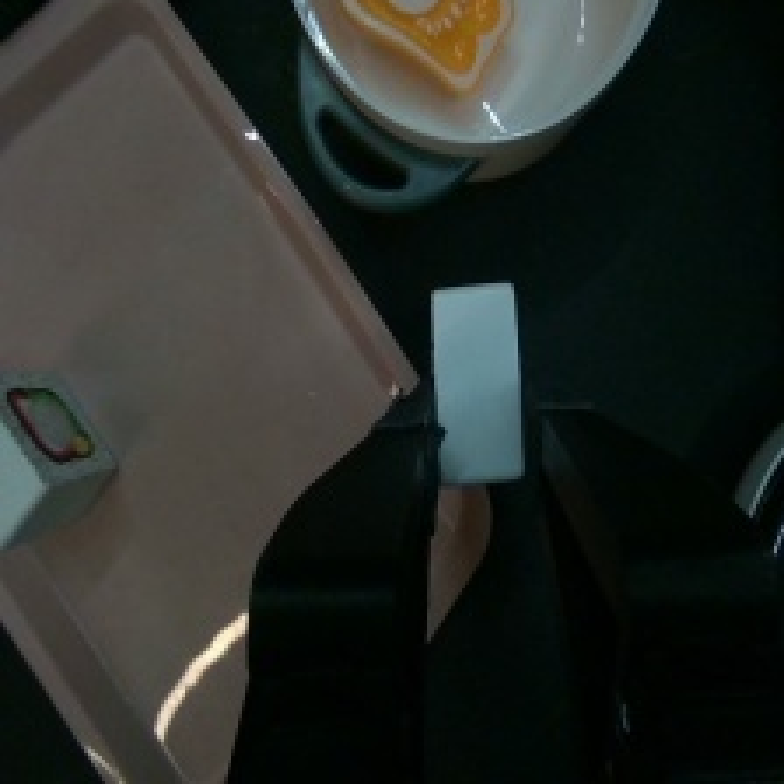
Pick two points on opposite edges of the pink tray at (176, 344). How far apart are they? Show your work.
True size: about 13.5 cm
Edge pixels: (61, 372), (411, 372)
Apparent size = 411 - 61 = 350 px
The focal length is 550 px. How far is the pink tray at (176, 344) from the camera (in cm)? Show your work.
Distance = focal length * true size / apparent size = 550 * 13.5 / 350 = 21.2 cm
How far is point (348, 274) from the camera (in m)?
0.20
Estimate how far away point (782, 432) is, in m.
0.18
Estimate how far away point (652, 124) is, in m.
0.22
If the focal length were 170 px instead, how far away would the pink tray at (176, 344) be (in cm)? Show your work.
Distance = focal length * true size / apparent size = 170 * 13.5 / 350 = 6.6 cm
